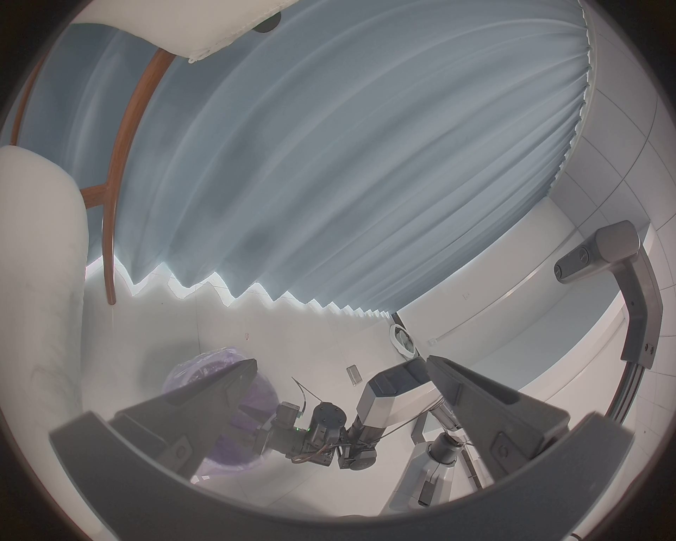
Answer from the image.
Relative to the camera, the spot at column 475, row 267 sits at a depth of 188.2 centimeters.
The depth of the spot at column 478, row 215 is 99.9 centimeters.
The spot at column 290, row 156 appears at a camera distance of 39.6 centimeters.
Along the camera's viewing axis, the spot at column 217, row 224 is 42.9 centimeters out.
